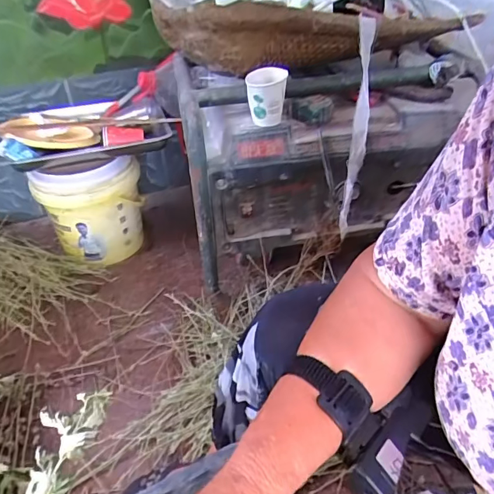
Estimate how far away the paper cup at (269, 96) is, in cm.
79.0
